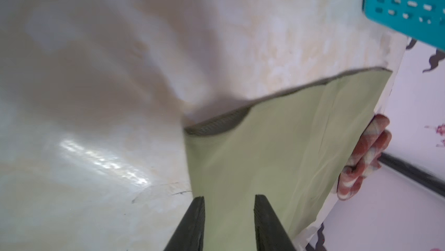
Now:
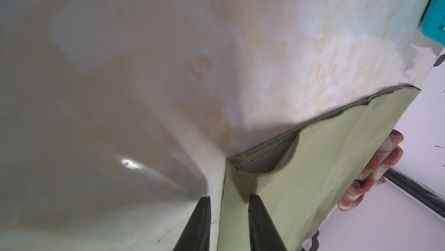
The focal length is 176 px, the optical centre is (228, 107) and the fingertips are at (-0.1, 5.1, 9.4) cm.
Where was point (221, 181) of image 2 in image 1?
[183, 150]
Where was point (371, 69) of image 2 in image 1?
[320, 52]
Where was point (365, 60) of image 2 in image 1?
[308, 43]
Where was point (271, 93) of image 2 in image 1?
[213, 72]
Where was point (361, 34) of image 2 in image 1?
[294, 21]
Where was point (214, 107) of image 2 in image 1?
[159, 83]
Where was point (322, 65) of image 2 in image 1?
[259, 48]
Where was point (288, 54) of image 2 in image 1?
[219, 39]
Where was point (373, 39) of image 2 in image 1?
[310, 25]
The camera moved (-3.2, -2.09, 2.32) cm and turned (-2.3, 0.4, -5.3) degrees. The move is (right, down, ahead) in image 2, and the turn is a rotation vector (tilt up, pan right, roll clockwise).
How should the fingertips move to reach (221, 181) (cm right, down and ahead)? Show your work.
In image 1: (183, 150)
Lens distortion: small
With the camera's turn undone = (183, 150) rotated by (2.3, -0.4, 5.3) degrees = (179, 138)
Disparity in y = 138 − 181 = -43 px
Pixels from centre = 138 − 107 = 31 px
Depth = (focal length × move down − pixels from centre × move ahead) ÷ disparity = (176 × (-2.09) − 31 × 2.32) ÷ (-43) = (-367.84 − 71.92) ÷ (-43) = -439.76 ÷ (-43) = 10.2 cm
Right of the camera ≈ -0.4 cm
Down from the camera ≈ 4.0 cm
From the fingertips = (right, down, depth) − fingertips = (-0.4, 4.0, 10.2) − (-0.1, 5.1, 9.4) = (-0.3, -1.1, 0.8) cm
Would the fingertips close on that exact spot? maybe
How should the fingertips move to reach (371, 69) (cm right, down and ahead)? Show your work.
In image 1: (320, 52)
Lens distortion: small
With the camera's turn undone = (320, 52) rotated by (2.3, -0.4, 5.3) degrees = (325, 53)
Disparity in x = 325 − 371 = -46 px
Pixels from centre = 325 − 228 = 97 px
Depth = (focal length × move right − pixels from centre × move ahead) ÷ disparity = (176 × (-3.2) − 97 × 2.32) ÷ (-46) = (-563.2 − 225.04) ÷ (-46) = -788.24 ÷ (-46) = 17.1 cm
Right of the camera ≈ 13.9 cm
Down from the camera ≈ -3.5 cm
From the fingertips = (right, down, depth) − fingertips = (13.9, -3.5, 17.1) − (-0.1, 5.1, 9.4) = (14.0, -8.6, 7.7) cm
Would the fingertips close on that exact spot? no
